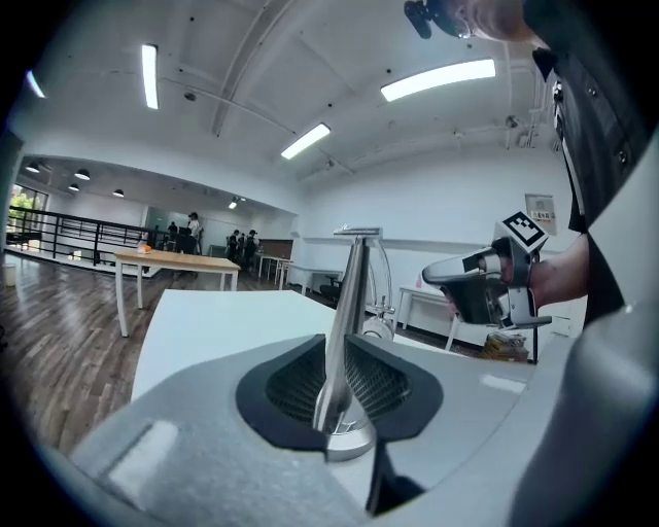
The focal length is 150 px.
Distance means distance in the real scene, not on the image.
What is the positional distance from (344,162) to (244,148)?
8.113 ft

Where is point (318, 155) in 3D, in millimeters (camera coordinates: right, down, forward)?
(-280, -2339, 3157)

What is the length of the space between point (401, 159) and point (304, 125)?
1.936 m

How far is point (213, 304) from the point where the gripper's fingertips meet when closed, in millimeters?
549

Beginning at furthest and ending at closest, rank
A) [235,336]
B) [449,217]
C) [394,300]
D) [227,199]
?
[227,199]
[394,300]
[449,217]
[235,336]

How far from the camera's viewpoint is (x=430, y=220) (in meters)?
2.131

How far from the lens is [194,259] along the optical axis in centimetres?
131.4

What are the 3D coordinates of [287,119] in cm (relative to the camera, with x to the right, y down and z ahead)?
(-80.2, -257.6, 225.4)

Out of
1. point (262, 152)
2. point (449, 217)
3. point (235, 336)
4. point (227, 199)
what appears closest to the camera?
point (235, 336)

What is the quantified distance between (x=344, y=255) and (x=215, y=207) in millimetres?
4520

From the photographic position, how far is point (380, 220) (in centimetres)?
275.8

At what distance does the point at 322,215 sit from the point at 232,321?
370.9 centimetres

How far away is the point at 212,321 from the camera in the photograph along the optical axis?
13.41 inches

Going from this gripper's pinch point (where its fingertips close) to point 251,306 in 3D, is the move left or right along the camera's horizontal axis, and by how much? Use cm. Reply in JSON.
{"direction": "left", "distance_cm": 30.4}

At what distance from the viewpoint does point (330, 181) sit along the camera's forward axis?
378.9 centimetres

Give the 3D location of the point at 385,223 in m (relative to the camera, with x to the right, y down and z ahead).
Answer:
(0.990, -0.623, 2.685)

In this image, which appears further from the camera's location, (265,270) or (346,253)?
(265,270)

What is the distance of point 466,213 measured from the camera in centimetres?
175.6

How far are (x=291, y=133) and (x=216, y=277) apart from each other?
3.791 meters

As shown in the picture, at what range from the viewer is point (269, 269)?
4.816 m

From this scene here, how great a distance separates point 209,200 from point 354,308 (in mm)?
5980

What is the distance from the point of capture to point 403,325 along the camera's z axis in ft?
7.514

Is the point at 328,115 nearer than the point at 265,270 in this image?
Yes

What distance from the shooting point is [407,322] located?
229.8 centimetres

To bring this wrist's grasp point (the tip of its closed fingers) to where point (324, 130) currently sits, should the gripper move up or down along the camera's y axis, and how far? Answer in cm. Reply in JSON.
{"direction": "up", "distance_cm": 190.7}

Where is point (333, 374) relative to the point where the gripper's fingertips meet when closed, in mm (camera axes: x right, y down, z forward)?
(-6, 69, 31)
